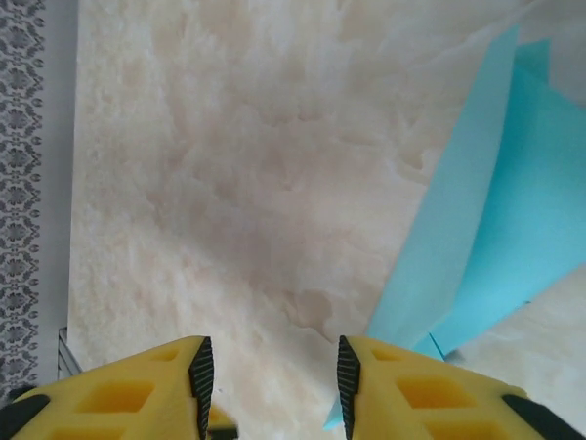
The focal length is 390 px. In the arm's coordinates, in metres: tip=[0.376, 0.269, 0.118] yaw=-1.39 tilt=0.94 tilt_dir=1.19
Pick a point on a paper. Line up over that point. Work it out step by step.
Paper: pixel (498, 232)
Going straight down, the gripper lands at: (465, 289)
Offset right in the image ≈ 0.013 m
Offset up in the image ≈ 0.025 m
Image right, in the arm's axes = (cos(yaw), sin(yaw)) = (cos(-1.39), sin(-1.39)) = (0.180, -0.984)
Image up, in the arm's axes = (-sin(yaw), cos(yaw)) = (0.984, 0.180)
Move = offset right × image right + offset up × image up = 0.013 × (0.180, -0.984) + 0.025 × (0.984, 0.180) = (0.027, -0.008) m
New position = tip + move = (0.376, 0.269) + (0.027, -0.008) = (0.403, 0.261) m
Length of the move = √(0.027² + (-0.008)²) = 0.028 m
Lined up before the move (within 0.02 m)? 0.028 ≥ 0.02, so no
